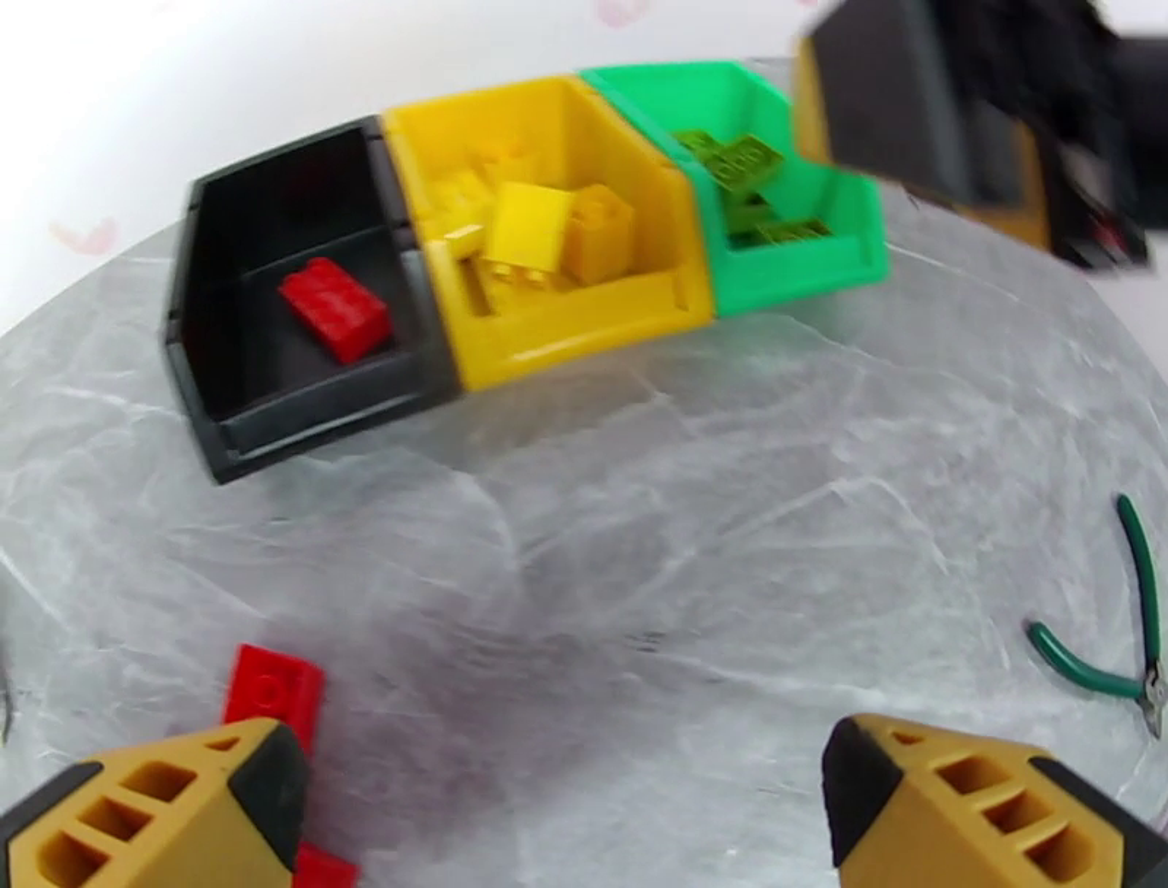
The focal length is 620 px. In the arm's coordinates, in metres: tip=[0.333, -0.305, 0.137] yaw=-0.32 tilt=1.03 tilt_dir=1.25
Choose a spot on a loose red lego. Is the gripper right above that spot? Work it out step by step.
Loose red lego: pixel (279, 687)
Where the gripper would land: (573, 780)
Offset right in the image ~ -0.109 m
Offset up in the image ~ 0.026 m
Image right, in the arm's axes = (cos(yaw), sin(yaw)) = (cos(-0.32), sin(-0.32)) = (0.949, -0.315)
Image up, in the arm's axes = (-sin(yaw), cos(yaw)) = (0.315, 0.949)
Move = offset right * image right + offset up * image up = -0.109 * (0.949, -0.315) + 0.026 * (0.315, 0.949) = (-0.095, 0.059) m
Target = tip + move = (0.333, -0.305) + (-0.095, 0.059) = (0.238, -0.246) m
Length of the move = sqrt((-0.095)**2 + 0.059**2) = 0.112 m
Lined up (within 0.02 m)? 0.112 >= 0.02, so no
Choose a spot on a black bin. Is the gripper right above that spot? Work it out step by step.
Black bin: pixel (197, 367)
Where the gripper would land: (573, 780)
Offset right in the image ~ -0.162 m
Offset up in the image ~ 0.148 m
Image right, in the arm's axes = (cos(yaw), sin(yaw)) = (cos(-0.32), sin(-0.32)) = (0.949, -0.315)
Image up, in the arm's axes = (-sin(yaw), cos(yaw)) = (0.315, 0.949)
Move = offset right * image right + offset up * image up = -0.162 * (0.949, -0.315) + 0.148 * (0.315, 0.949) = (-0.107, 0.191) m
Target = tip + move = (0.333, -0.305) + (-0.107, 0.191) = (0.226, -0.114) m
Length of the move = sqrt((-0.107)**2 + 0.191**2) = 0.219 m
Lined up (within 0.02 m)? 0.219 >= 0.02, so no
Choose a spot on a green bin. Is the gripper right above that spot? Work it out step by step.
Green bin: pixel (803, 270)
Where the gripper would land: (573, 780)
Offset right in the image ~ 0.118 m
Offset up in the image ~ 0.222 m
Image right, in the arm's axes = (cos(yaw), sin(yaw)) = (cos(-0.32), sin(-0.32)) = (0.949, -0.315)
Image up, in the arm's axes = (-sin(yaw), cos(yaw)) = (0.315, 0.949)
Move = offset right * image right + offset up * image up = 0.118 * (0.949, -0.315) + 0.222 * (0.315, 0.949) = (0.182, 0.174) m
Target = tip + move = (0.333, -0.305) + (0.182, 0.174) = (0.515, -0.131) m
Length of the move = sqrt(0.182**2 + 0.174**2) = 0.252 m
Lined up (within 0.02 m)? 0.252 >= 0.02, so no
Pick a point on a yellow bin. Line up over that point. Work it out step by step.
Yellow bin: pixel (584, 329)
Where the gripper would land: (573, 780)
Offset right in the image ~ 0.006 m
Offset up in the image ~ 0.178 m
Image right, in the arm's axes = (cos(yaw), sin(yaw)) = (cos(-0.32), sin(-0.32)) = (0.949, -0.315)
Image up, in the arm's axes = (-sin(yaw), cos(yaw)) = (0.315, 0.949)
Move = offset right * image right + offset up * image up = 0.006 * (0.949, -0.315) + 0.178 * (0.315, 0.949) = (0.062, 0.167) m
Target = tip + move = (0.333, -0.305) + (0.062, 0.167) = (0.395, -0.138) m
Length of the move = sqrt(0.062**2 + 0.167**2) = 0.178 m
Lined up to begin with (within 0.02 m)? 0.178 >= 0.02, so no
